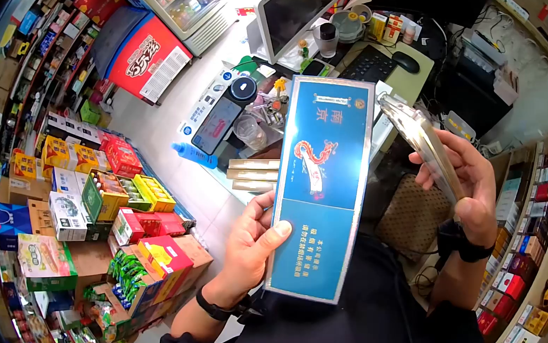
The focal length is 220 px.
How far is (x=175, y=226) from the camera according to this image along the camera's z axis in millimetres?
1449

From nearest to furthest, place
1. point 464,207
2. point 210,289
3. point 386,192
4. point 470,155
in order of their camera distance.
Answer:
point 464,207 < point 470,155 < point 210,289 < point 386,192

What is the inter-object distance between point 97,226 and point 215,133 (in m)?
1.07

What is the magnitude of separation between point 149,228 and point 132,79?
1348 mm

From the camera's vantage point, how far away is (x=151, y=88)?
180.9cm

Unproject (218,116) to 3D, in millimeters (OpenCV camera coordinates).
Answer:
(-151, -147, 557)

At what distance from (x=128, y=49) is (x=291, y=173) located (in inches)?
74.32

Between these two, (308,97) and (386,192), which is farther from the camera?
(386,192)

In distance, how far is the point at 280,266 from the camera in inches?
9.82

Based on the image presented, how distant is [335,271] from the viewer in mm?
230

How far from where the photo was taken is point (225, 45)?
199.6 cm

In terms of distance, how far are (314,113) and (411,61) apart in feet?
2.20

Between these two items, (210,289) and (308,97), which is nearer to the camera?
(308,97)

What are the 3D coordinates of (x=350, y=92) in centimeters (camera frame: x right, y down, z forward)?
(8.7, -9.2, 22.7)

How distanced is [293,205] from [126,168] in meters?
1.84

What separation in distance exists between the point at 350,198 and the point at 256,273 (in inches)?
5.51

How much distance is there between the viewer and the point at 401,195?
97.1 centimetres

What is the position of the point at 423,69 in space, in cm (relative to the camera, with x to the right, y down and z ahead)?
(53.4, -37.6, 57.7)

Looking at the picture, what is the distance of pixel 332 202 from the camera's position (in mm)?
232

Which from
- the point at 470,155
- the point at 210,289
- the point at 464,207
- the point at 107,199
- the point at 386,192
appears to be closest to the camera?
the point at 464,207

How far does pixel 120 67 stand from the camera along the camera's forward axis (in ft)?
4.32

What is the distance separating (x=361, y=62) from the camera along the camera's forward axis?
2.057 feet
